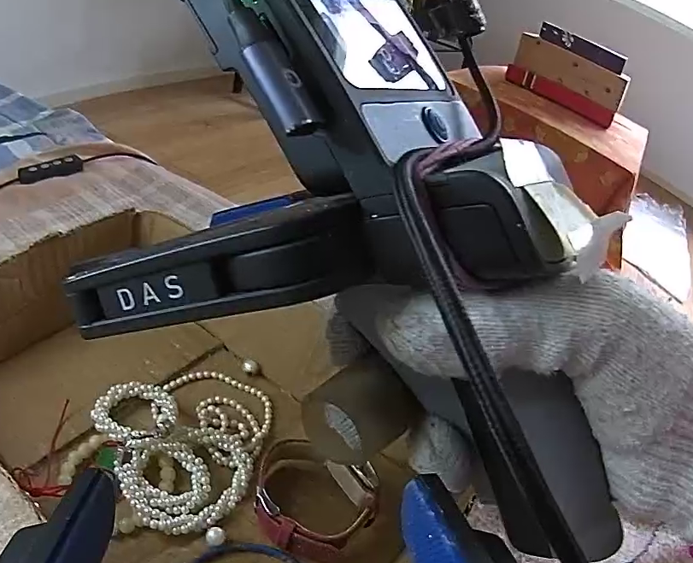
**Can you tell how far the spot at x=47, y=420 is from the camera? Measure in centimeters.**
23.7 cm

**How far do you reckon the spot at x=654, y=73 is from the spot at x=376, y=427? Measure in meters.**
3.238 m

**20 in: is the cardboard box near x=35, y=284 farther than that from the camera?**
no

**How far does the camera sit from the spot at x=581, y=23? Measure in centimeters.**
259.9 cm

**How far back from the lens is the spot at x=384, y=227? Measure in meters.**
0.117 m

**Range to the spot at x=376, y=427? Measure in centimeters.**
15.7 cm

